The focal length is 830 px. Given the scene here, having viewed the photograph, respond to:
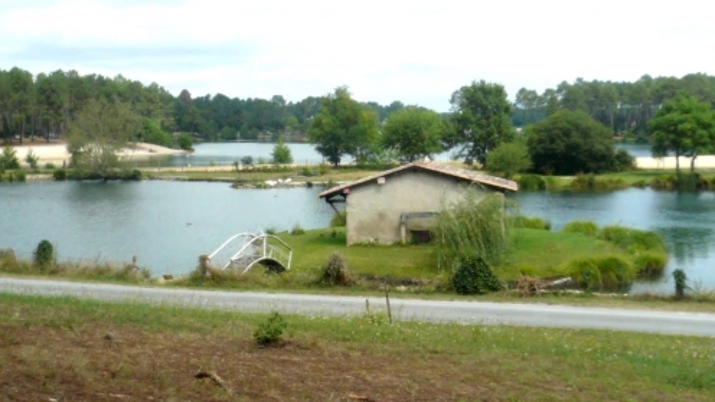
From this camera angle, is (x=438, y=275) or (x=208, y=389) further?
(x=438, y=275)

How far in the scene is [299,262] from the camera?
37404 millimetres

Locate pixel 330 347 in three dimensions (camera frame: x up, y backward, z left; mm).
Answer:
(-2067, -11720, 376)

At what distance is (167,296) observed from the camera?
925 inches

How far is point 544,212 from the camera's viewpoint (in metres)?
70.0

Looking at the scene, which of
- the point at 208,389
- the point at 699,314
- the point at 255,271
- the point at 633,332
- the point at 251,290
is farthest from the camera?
the point at 255,271

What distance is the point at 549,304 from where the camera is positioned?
934 inches

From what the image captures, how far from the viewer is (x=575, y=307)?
23.0 m

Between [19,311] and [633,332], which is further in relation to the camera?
[633,332]

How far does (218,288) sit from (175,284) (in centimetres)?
181

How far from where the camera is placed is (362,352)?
11.7 metres

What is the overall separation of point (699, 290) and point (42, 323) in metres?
25.1

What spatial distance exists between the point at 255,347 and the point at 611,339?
7.68 meters

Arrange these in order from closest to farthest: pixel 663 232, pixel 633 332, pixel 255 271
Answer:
pixel 633 332
pixel 255 271
pixel 663 232

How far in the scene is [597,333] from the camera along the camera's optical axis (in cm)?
1680

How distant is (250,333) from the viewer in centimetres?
1289

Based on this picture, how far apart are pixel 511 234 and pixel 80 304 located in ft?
87.2

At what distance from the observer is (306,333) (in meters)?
13.1

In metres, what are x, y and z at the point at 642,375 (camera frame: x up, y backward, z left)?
(-2.44, -11.70, -4.00)

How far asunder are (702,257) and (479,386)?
40159mm

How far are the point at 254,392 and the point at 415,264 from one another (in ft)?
94.3

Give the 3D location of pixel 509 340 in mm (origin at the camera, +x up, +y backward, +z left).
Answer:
(-2377, -14173, -2589)

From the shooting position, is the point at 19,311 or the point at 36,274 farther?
the point at 36,274
